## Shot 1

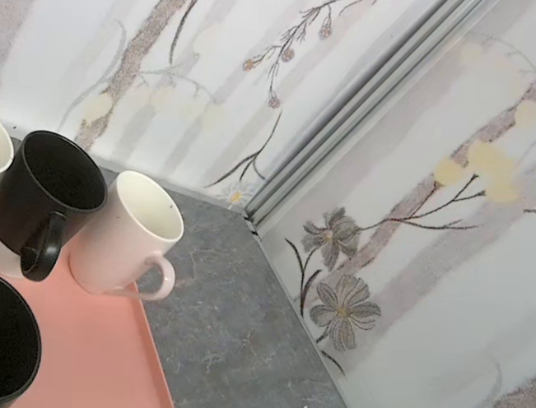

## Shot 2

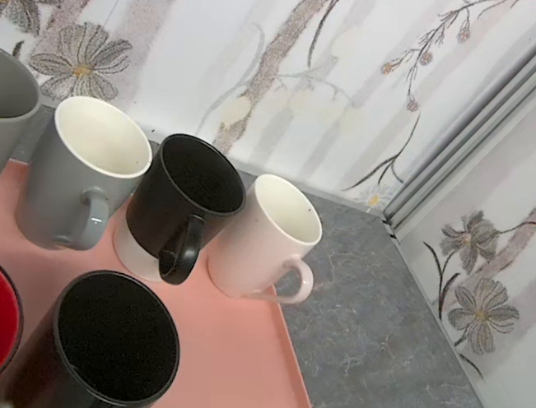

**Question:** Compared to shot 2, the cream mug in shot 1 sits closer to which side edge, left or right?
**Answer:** Left

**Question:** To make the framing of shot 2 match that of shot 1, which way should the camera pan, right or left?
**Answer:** Right

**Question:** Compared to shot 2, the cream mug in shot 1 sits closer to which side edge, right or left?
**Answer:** Left

